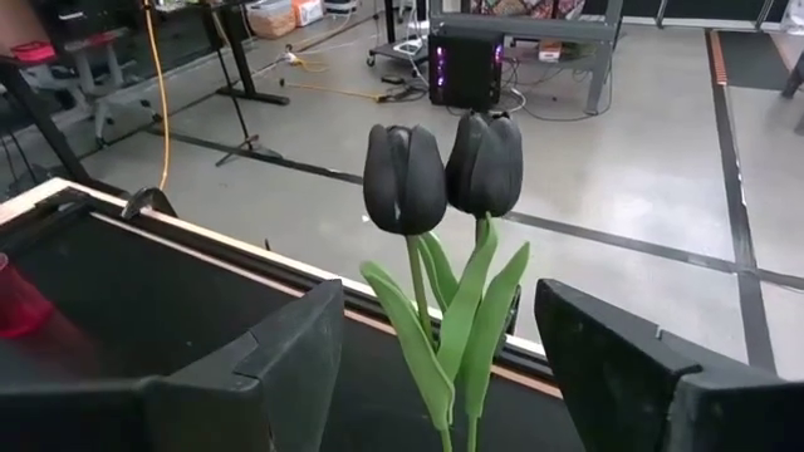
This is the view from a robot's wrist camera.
Q: Tell me the gap between the fingertips and the leaf located at [436, 388]. Measure in metres. No need to be exact. Tell me briefly.
A: 0.10 m away.
Q: Estimate the distance from the fingertips to the green stem located at [411, 239]. Measure in metres. No need to be exact. Tell me briefly.
A: 0.07 m in a straight line.
